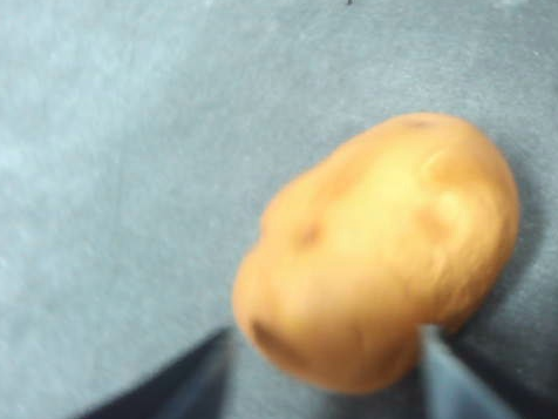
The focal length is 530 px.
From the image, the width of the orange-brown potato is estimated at 0.081 meters.
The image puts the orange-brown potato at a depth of 0.122 meters.
